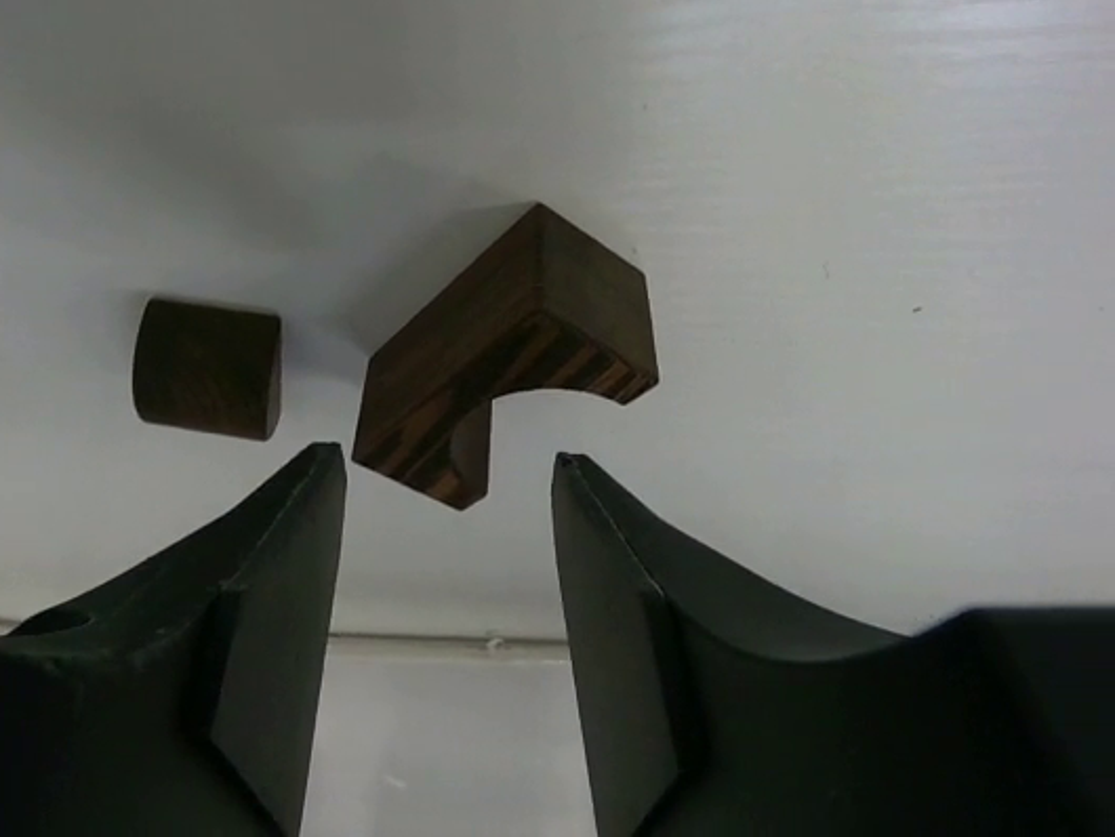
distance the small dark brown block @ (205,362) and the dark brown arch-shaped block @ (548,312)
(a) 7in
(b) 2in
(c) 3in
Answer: c
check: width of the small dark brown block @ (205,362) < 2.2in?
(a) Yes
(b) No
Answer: a
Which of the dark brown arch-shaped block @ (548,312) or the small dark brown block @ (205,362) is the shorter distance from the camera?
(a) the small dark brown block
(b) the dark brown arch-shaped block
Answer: b
